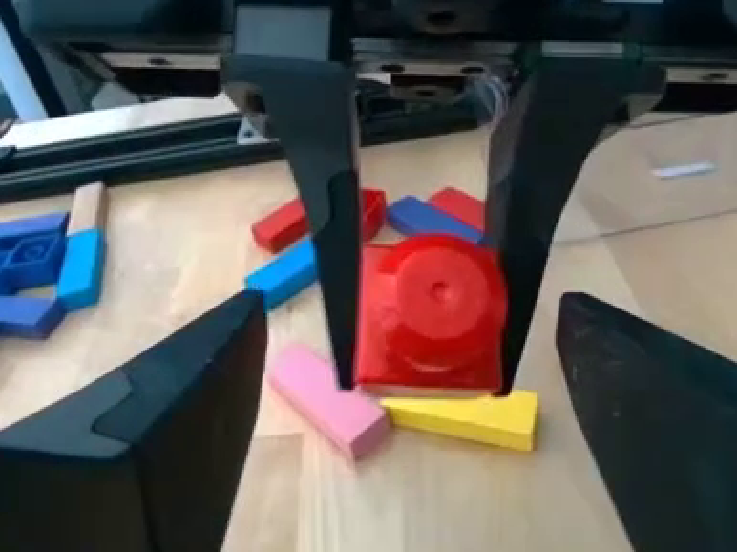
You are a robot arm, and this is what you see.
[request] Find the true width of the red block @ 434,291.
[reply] Maybe 2.7 cm.
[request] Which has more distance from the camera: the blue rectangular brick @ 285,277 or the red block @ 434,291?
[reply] Farther: the blue rectangular brick
